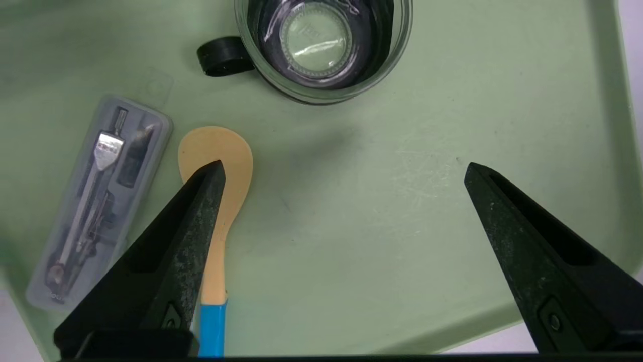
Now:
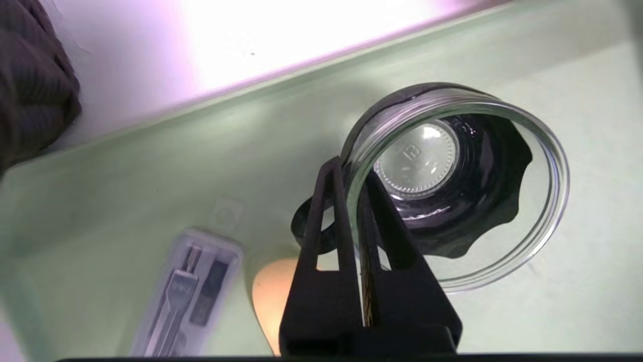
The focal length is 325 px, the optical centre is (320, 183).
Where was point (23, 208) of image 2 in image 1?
out of view
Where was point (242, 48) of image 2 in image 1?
out of view
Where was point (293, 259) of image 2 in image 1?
[216, 130]
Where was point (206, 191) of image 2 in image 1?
[135, 63]
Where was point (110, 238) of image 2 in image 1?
[43, 103]
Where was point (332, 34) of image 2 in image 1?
out of view
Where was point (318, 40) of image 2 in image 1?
out of view
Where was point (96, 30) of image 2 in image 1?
out of view
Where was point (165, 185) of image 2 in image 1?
[95, 55]
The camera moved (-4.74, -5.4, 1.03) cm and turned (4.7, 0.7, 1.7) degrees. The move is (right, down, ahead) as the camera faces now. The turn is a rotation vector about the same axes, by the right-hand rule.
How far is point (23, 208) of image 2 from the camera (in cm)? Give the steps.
In image 1: out of view, so can't triangulate
Depth ≈ 16.4 cm
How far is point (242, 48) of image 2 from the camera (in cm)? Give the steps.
In image 1: out of view, so can't triangulate
Depth ≈ 17.6 cm
